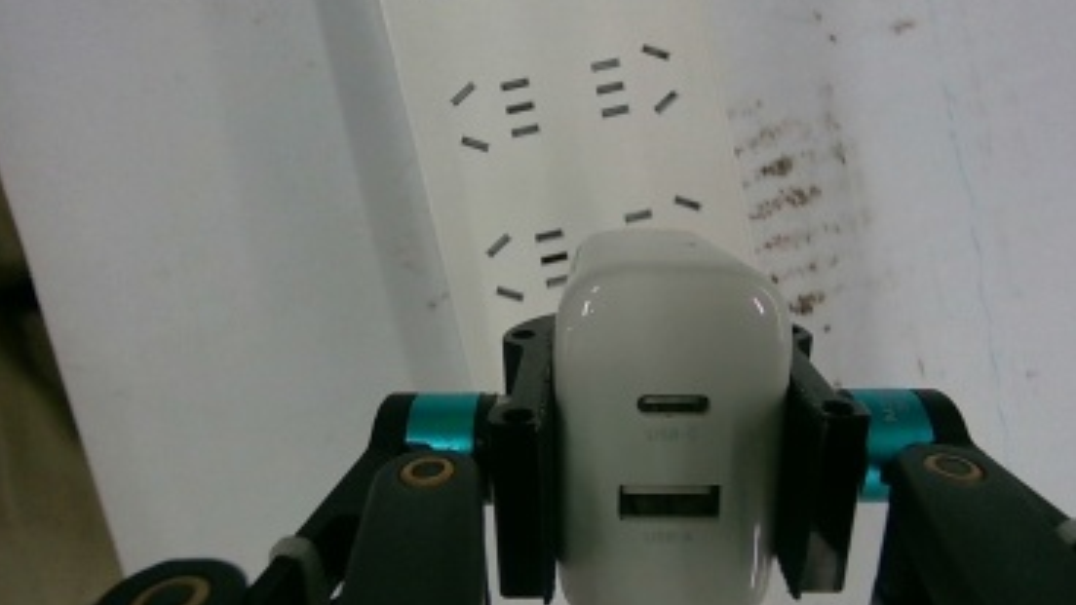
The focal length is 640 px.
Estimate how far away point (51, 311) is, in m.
0.200
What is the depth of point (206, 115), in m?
0.197
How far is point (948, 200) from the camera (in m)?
0.208
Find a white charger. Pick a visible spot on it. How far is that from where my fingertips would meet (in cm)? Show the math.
Where the fingertips would meet: pixel (634, 366), depth ≈ 11.2 cm
White charger: pixel (671, 442), depth ≈ 8.4 cm
Ahead = object depth − fingertip depth = 8.4 − 11.2 = -2.8 cm
Right of the fingertips ≈ 0.3 cm
Down from the fingertips ≈ 0.8 cm
Total distance = √(ahead² + right² + down²) = √((-2.8)² + 0.3² + 0.8²) = 2.9 cm
